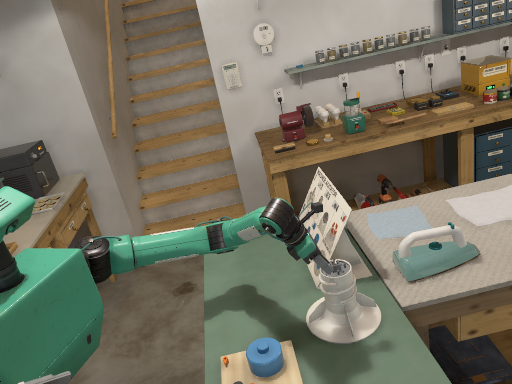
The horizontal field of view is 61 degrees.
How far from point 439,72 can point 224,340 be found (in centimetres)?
275.6

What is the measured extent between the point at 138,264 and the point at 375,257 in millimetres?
821

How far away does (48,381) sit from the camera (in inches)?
29.24

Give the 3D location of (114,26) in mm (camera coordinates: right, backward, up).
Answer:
(-1483, -4508, 1734)

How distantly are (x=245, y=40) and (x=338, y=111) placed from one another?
31.82 inches

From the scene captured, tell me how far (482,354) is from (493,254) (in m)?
0.628

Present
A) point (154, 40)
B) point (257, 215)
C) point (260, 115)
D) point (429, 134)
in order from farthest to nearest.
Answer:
point (154, 40) → point (260, 115) → point (429, 134) → point (257, 215)

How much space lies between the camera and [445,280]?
4.447 ft

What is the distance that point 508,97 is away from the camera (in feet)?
8.837

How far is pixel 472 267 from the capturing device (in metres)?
1.386

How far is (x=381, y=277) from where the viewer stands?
1435 millimetres

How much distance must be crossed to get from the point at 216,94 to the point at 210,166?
0.925m

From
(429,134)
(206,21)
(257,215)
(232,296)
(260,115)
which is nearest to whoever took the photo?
(257,215)

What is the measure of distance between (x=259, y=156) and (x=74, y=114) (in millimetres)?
1359

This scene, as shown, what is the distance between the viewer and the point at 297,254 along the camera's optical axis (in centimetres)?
108.1

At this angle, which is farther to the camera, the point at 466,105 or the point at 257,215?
the point at 466,105

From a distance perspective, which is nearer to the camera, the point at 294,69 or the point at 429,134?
the point at 429,134

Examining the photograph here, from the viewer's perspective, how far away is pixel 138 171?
4034 mm

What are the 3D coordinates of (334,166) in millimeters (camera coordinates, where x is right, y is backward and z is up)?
(621, -3402, 202)

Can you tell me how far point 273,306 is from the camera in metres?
1.409

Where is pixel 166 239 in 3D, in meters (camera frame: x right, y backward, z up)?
(-0.274, -1.316, -0.145)

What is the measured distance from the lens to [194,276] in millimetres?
3252

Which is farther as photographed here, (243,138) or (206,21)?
(243,138)
